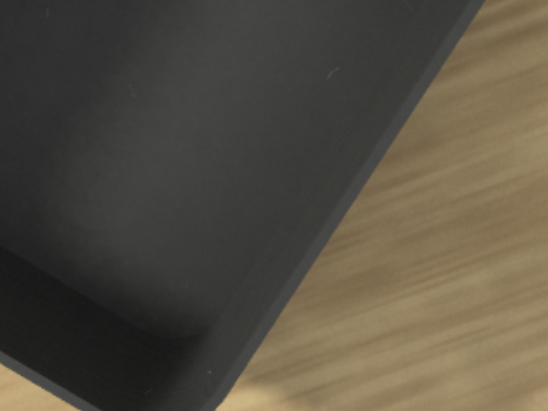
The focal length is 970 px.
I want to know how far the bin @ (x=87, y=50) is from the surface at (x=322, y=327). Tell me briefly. ~0.107 metres
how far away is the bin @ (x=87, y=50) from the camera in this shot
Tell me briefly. Roughly 0.274 metres.
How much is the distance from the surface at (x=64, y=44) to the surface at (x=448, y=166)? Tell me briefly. Roughly 0.116 metres in a straight line.
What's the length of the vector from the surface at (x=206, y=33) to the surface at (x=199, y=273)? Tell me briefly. Straight line: 0.070 metres.
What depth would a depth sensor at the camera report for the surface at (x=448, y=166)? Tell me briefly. Roughly 0.285 metres from the viewpoint.
